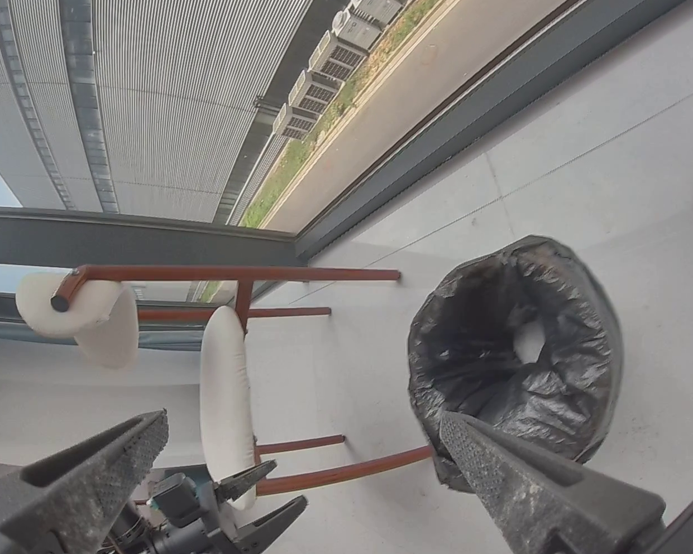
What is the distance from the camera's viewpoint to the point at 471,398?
31.5 cm

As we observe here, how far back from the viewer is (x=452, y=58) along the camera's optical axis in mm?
457

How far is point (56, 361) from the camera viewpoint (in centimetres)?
201.0

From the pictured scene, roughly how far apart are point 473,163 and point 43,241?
1.23 meters

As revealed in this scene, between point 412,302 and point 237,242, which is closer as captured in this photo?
point 412,302

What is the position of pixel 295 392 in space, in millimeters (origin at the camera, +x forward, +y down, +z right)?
(1189, 501, -212)

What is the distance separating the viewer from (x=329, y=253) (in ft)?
3.35

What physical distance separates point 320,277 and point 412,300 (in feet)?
0.77

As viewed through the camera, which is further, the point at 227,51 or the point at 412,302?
the point at 412,302

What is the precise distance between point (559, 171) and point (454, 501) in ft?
2.20

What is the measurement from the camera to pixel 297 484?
430mm

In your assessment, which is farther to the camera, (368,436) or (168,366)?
(168,366)

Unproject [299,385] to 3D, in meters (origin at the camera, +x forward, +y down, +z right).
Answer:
(1.155, 0.455, -0.189)

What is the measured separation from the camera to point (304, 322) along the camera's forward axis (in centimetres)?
115.1

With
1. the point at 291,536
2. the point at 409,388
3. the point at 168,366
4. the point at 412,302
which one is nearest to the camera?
the point at 409,388

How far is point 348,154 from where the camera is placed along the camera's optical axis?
2.352ft

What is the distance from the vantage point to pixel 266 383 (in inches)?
58.64

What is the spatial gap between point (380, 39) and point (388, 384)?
2.496 ft

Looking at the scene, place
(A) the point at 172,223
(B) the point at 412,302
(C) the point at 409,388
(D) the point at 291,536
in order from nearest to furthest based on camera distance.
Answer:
(C) the point at 409,388 < (B) the point at 412,302 < (A) the point at 172,223 < (D) the point at 291,536

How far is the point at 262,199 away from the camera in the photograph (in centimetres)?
88.1

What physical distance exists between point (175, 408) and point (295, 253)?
2701 mm

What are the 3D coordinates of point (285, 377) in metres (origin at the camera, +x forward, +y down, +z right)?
(1.282, 0.470, -0.276)

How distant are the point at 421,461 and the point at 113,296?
72.3 centimetres
